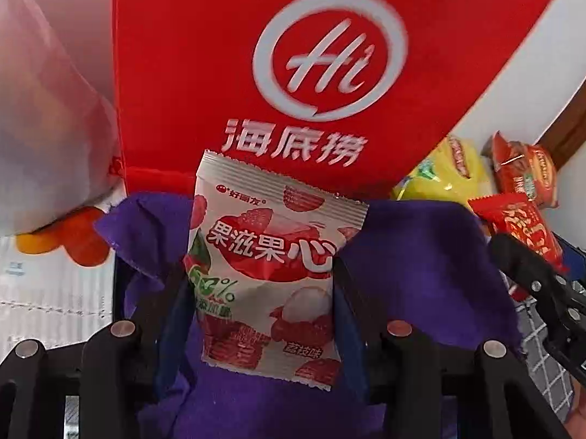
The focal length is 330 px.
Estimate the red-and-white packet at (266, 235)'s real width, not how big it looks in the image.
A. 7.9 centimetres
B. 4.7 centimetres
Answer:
B
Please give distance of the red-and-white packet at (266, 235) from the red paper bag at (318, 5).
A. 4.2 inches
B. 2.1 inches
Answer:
A
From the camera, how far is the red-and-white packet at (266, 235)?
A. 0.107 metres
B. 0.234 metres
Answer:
A
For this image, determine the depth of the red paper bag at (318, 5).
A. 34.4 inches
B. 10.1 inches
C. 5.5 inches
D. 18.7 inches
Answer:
C
